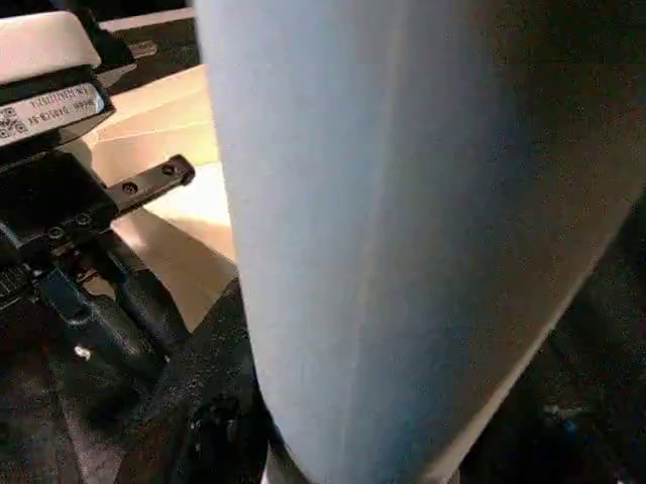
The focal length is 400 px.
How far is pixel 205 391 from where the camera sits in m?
0.069

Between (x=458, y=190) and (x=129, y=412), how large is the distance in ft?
0.645

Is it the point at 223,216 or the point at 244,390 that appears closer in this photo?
the point at 244,390

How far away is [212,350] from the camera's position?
0.076m

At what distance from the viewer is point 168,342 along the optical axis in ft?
0.561

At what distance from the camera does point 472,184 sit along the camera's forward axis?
0.126ft

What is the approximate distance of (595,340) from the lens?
0.679ft

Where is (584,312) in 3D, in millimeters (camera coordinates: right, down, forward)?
(149, 36, 222)

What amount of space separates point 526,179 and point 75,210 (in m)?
0.189

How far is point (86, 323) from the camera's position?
0.166m

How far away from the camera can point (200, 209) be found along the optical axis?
0.900ft

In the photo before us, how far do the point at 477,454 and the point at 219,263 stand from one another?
0.585 ft

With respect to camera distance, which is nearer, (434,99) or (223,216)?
(434,99)

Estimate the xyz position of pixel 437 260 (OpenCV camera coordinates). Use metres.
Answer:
(0.012, 0.001, 0.043)

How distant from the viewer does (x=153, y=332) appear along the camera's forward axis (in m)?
0.171

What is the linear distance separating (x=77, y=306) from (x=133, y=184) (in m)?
0.067

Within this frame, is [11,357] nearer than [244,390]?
No

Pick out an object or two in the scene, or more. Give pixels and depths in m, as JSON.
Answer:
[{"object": "leg", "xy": [403, 203], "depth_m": 0.040}]
